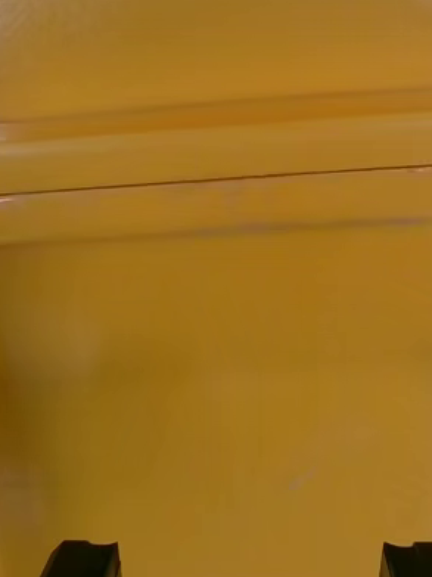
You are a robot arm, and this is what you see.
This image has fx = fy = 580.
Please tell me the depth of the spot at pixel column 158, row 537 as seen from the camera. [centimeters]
approx. 30.1 centimeters
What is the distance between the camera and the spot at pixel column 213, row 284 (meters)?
approx. 0.252 meters
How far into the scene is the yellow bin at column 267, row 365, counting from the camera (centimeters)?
approx. 26.2 centimeters
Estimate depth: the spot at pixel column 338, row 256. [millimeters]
approx. 242 millimeters
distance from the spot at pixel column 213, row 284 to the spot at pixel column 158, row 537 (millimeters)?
approx. 141 millimeters
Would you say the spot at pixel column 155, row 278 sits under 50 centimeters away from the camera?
yep
